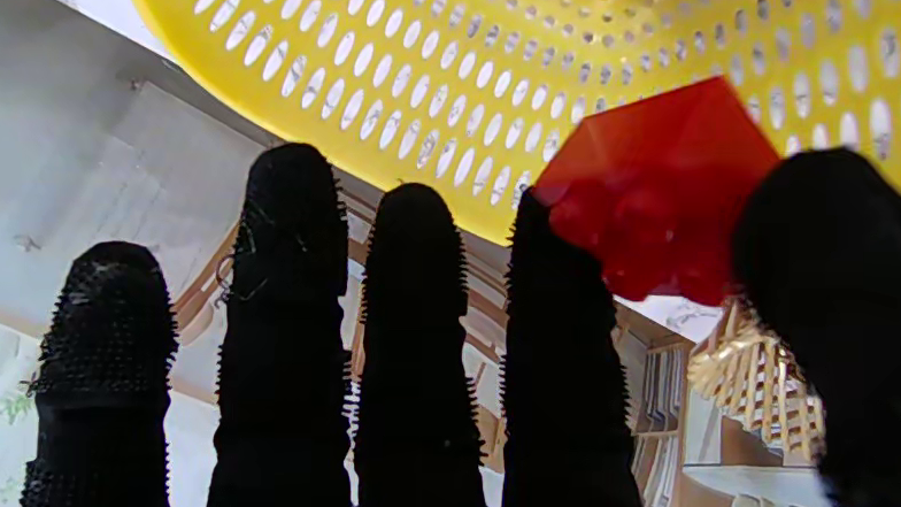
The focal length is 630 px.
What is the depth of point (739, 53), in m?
0.163
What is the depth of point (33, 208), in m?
0.500
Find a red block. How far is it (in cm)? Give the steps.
Pixel: (657, 191)
Opposite edges: (600, 260), (752, 119)
Apparent span = √((752 − 600)² + (260 − 119)²) = 207 px
Actual span ≈ 2.9 cm
Distance = focal length × actual span / apparent span = 630 × 2.9 / 207 = 8.8 cm
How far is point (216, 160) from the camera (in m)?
0.591
